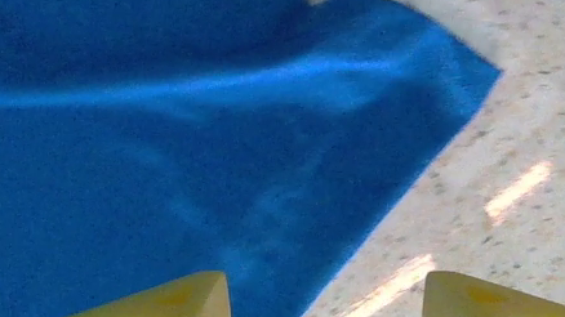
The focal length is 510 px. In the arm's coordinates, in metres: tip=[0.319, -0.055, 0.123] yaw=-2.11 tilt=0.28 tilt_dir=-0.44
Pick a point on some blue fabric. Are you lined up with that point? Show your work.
Blue fabric: at (137, 114)
Going straight down, the gripper lands at: (331, 146)
Offset right in the picture: about -0.078 m
Offset up in the picture: about 0.014 m
Picture right, in the arm's axes = (cos(yaw), sin(yaw)) = (cos(-2.11), sin(-2.11)) = (-0.513, -0.858)
Picture up, in the arm's axes = (-sin(yaw), cos(yaw)) = (0.858, -0.513)
Move = offset right * picture right + offset up * picture up = -0.078 * (-0.513, -0.858) + 0.014 * (0.858, -0.513) = (0.052, 0.060) m
Goal = tip + move = (0.319, -0.055) + (0.052, 0.060) = (0.371, 0.005) m
Distance to move = sqrt(0.052^2 + 0.060^2) = 0.079 m
Lined up (within 0.02 m)? 0.079 >= 0.02, so no
